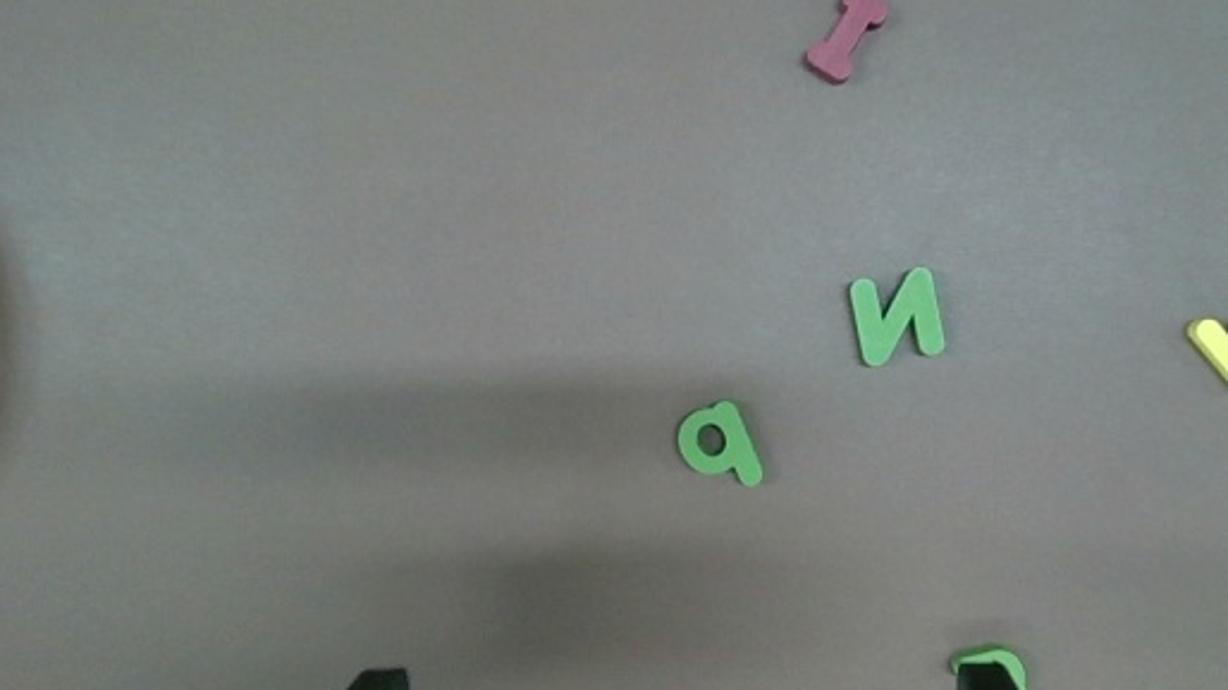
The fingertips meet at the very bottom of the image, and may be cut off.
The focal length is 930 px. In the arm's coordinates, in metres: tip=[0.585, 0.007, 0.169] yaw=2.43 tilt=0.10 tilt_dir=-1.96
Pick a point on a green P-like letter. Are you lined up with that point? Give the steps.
Green P-like letter: at (734, 457)
Spot straight below the gripper: (729, 496)
Offset right in the image ≈ 0.002 m
Offset up in the image ≈ 0.016 m
Image right, in the arm's axes = (cos(yaw), sin(yaw)) = (cos(2.43), sin(2.43)) = (-0.757, 0.653)
Image up, in the arm's axes = (-sin(yaw), cos(yaw)) = (-0.653, -0.757)
Move = offset right × image right + offset up × image up = 0.002 × (-0.757, 0.653) + 0.016 × (-0.653, -0.757) = (-0.012, -0.011) m
Target = tip + move = (0.585, 0.007) + (-0.012, -0.011) = (0.573, -0.004) m
Distance to move = √((-0.012)² + (-0.011)²) = 0.016 m
Lined up (within 0.02 m)? 0.016 < 0.02, so yes
